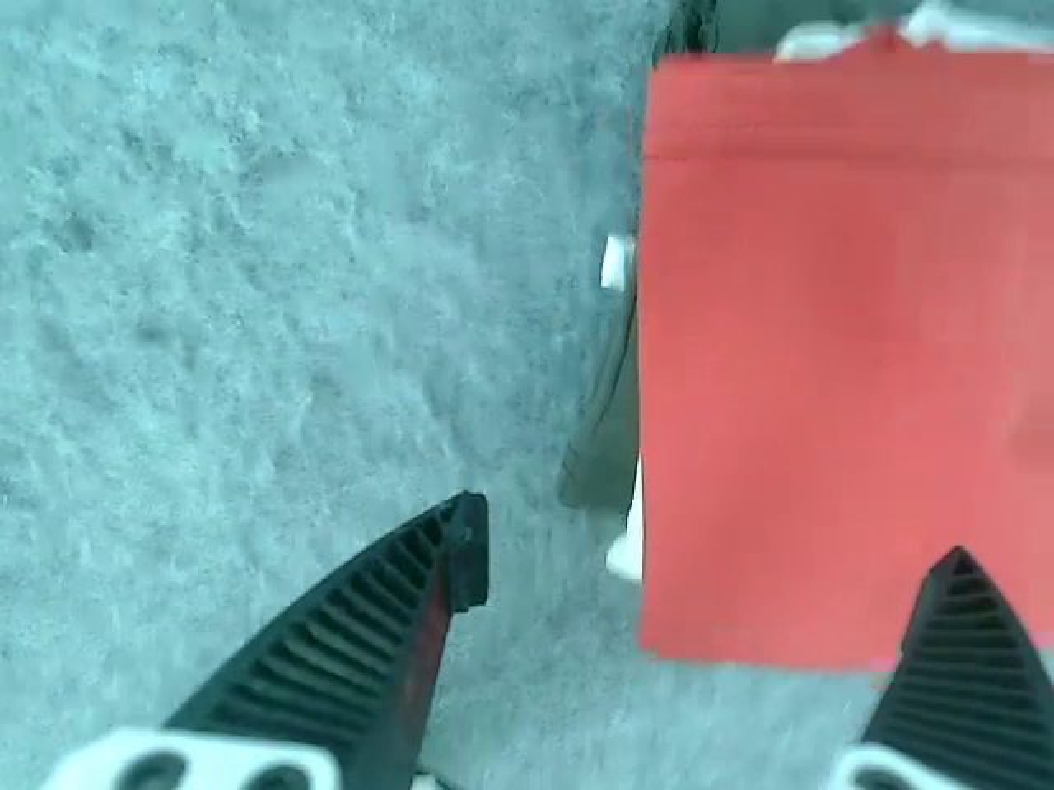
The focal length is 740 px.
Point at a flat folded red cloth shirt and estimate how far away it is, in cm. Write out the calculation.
Location: (807, 329)
Opposite edges: (845, 46), (845, 669)
Size in pixels = 669 - 46 = 623 px
Actual size ~ 15.3 cm
Distance = focal length * actual size / size in pixels = 740 * 15.3 / 623 = 18.2 cm
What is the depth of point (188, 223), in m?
0.225
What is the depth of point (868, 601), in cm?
19.5
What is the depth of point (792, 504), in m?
0.188
